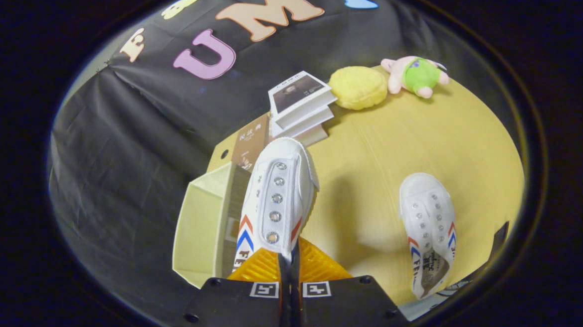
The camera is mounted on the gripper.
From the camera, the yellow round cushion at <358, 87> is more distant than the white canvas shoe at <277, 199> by 21.2 cm.
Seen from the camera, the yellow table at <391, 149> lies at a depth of 30.0 cm.
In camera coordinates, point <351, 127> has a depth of 39.6 cm.
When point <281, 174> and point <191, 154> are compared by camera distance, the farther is point <191, 154>.
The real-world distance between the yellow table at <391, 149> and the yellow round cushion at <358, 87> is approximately 18.9 cm.
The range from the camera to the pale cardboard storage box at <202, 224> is 34.5 cm.
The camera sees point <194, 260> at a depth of 27.3 cm.
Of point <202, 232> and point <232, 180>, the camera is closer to point <232, 180>.
